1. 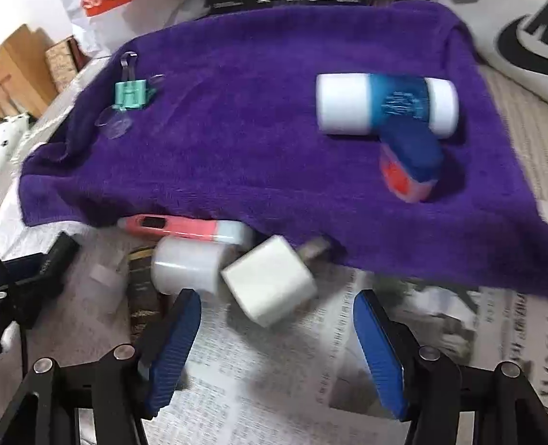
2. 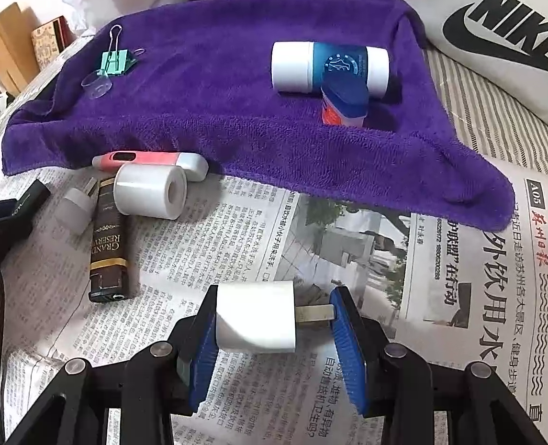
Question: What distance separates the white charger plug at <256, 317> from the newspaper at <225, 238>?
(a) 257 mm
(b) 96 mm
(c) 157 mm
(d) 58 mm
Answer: (d) 58 mm

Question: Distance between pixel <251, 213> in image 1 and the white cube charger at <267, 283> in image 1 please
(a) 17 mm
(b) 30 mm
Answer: (b) 30 mm

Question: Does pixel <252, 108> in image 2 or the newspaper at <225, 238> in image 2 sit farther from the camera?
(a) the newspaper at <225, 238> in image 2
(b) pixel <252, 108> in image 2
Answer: (b) pixel <252, 108> in image 2

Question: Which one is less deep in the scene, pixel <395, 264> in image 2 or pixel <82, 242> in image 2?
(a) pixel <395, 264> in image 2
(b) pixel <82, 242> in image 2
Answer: (a) pixel <395, 264> in image 2

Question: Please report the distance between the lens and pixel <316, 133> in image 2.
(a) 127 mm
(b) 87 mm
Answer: (a) 127 mm

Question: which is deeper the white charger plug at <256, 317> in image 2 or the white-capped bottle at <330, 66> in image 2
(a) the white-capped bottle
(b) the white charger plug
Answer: (a) the white-capped bottle

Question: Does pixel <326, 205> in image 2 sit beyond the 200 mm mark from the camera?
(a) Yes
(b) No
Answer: (b) No

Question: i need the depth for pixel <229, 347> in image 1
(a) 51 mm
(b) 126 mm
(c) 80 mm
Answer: (b) 126 mm

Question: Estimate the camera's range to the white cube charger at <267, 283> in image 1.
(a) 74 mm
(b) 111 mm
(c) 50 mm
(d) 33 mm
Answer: (b) 111 mm

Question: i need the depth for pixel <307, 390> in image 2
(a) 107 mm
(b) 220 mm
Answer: (a) 107 mm

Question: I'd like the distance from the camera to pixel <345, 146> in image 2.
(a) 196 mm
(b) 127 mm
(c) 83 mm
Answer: (b) 127 mm

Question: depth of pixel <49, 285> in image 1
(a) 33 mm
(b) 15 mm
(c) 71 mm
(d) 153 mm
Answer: (d) 153 mm

